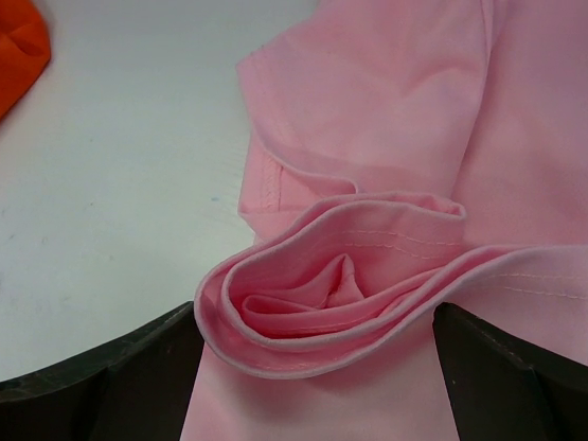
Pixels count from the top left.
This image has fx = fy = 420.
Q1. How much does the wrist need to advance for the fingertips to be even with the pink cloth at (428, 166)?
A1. 5.6 cm from the fingertips.

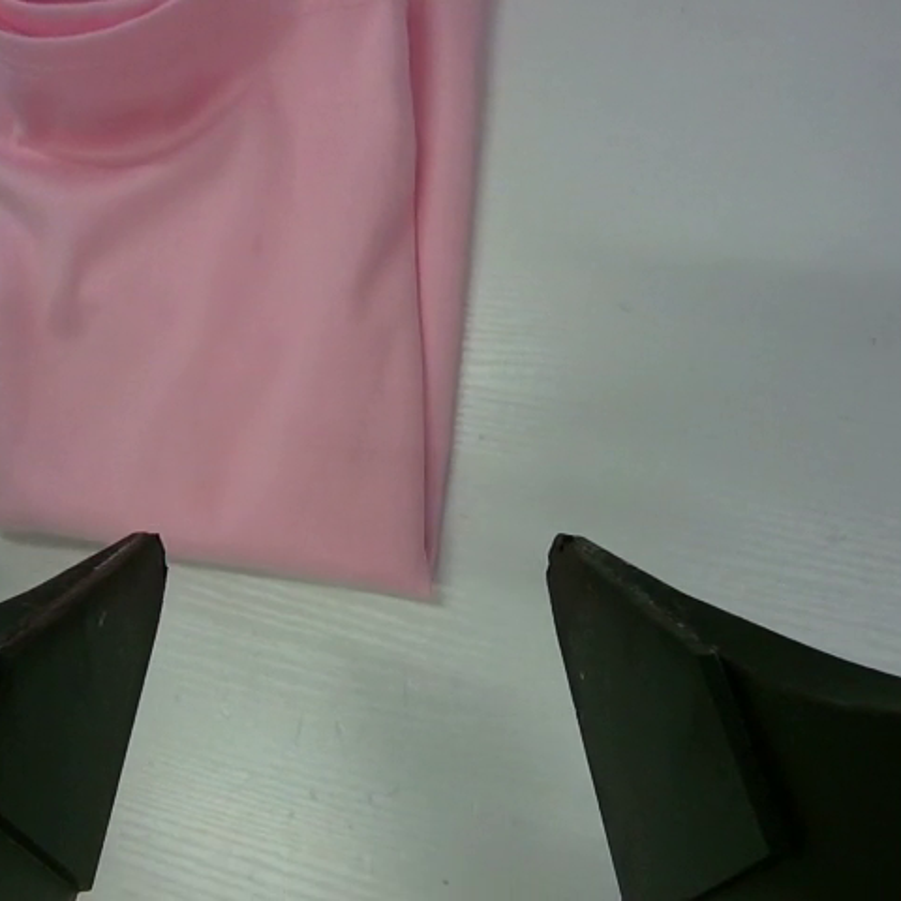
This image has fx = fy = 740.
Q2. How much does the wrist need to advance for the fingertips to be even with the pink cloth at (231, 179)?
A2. 14.4 cm from the fingertips.

